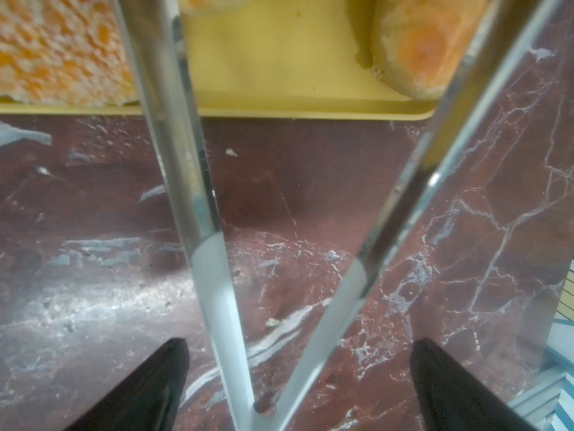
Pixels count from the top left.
the tray at pixel [296, 75] range from camera (millimetres):
120
point [112, 180]/point [524, 284] farther from lens:
point [524, 284]
excess range of point [306, 416] relative to point [47, 44] (millimetres):
122
relative depth point [512, 102] wrt point [213, 24] (millimetres):
70
point [51, 308] depth estimate (millimetres):
118
dist point [524, 284] to the tray at pixel [296, 75] (millimetres):
306
Distance (point [47, 44], point [213, 24]) (millimetres):
61
